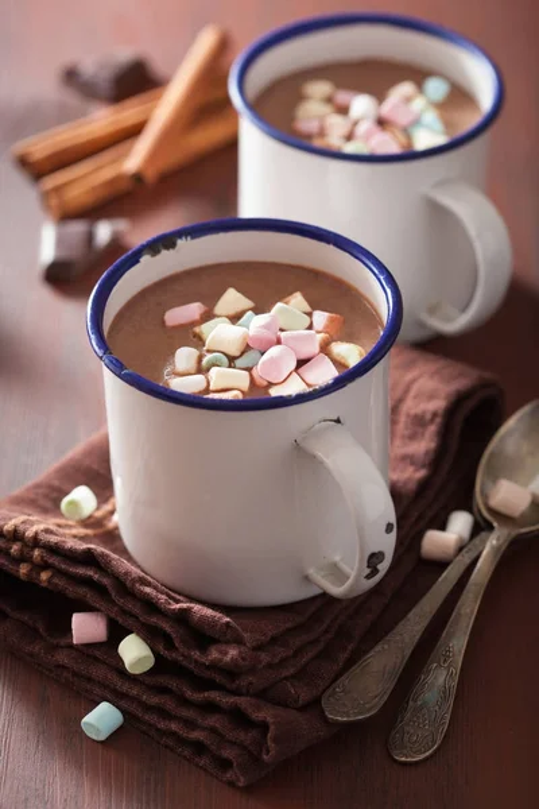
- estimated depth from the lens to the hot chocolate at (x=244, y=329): 557 mm
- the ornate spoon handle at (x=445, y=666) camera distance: 545 mm
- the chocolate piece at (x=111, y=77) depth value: 755 mm
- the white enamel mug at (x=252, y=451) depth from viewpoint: 525 mm
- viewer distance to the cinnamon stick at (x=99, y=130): 732 mm
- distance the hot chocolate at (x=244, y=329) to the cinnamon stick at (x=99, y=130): 197 mm
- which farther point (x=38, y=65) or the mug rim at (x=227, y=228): point (x=38, y=65)
